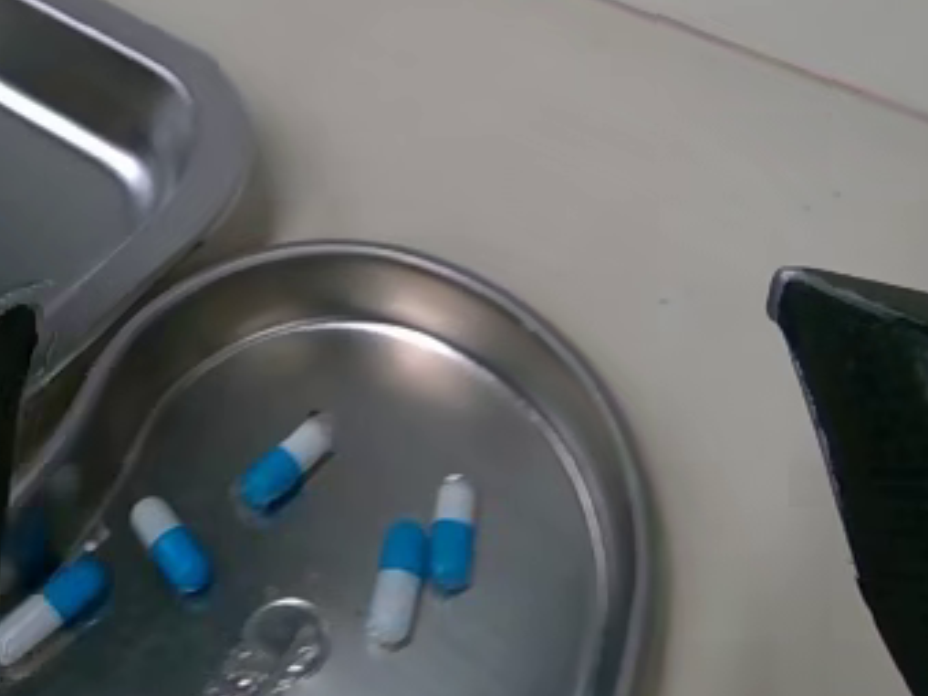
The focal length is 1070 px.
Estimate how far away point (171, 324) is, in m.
0.212
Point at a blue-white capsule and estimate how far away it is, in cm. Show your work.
Position in the image: (406, 543)
Opposite edges: (386, 647), (411, 521)
Size in pixels = √((411 - 386)² + (647 - 521)²) = 128 px
Actual size ≈ 2.2 cm
Depth = focal length · actual size / size in pixels = 1070 · 2.2 / 128 = 18.4 cm
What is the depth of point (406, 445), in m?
0.204
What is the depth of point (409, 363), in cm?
21.1
